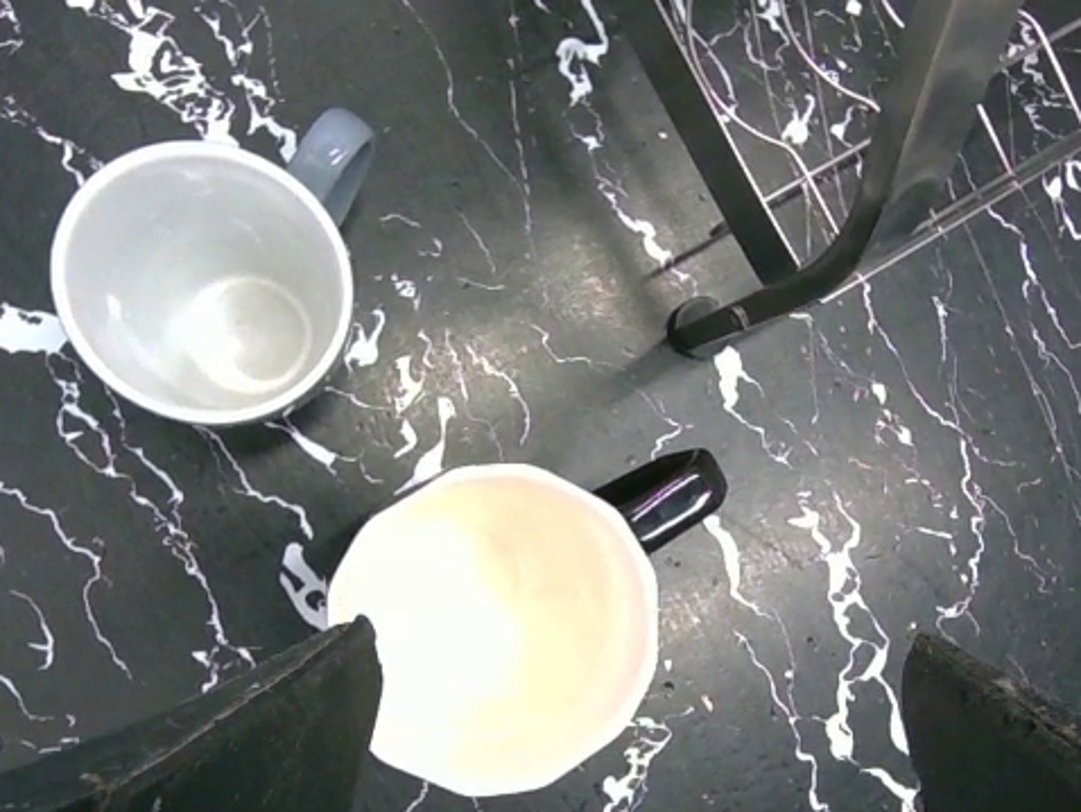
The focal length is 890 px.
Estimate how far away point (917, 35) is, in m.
0.155
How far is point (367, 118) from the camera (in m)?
0.305
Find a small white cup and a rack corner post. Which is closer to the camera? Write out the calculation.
Small white cup: pixel (200, 279), depth ≈ 28.1 cm
Rack corner post: pixel (844, 240), depth ≈ 20.9 cm
Depths: 20.9 < 28.1
Closer to the camera: rack corner post
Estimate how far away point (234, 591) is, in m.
0.306
